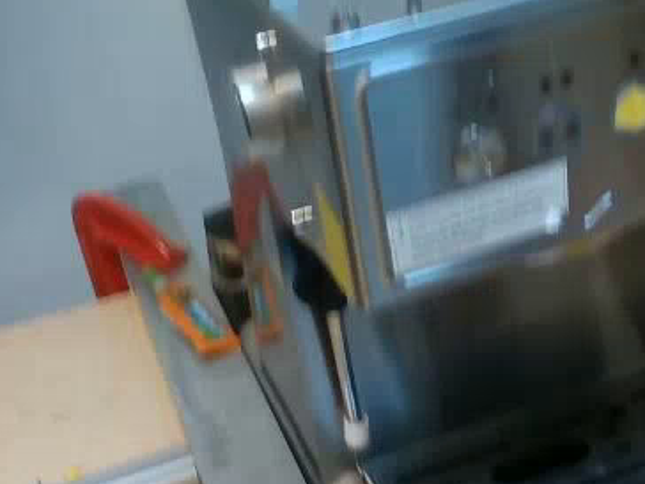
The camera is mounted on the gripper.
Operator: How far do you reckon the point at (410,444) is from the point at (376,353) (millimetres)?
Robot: Around 63 mm.
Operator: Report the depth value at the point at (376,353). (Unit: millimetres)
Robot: Estimated at 534 mm.
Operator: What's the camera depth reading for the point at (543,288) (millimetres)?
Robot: The camera is 552 mm from the point at (543,288).
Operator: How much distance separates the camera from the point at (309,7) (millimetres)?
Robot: The depth is 373 mm.
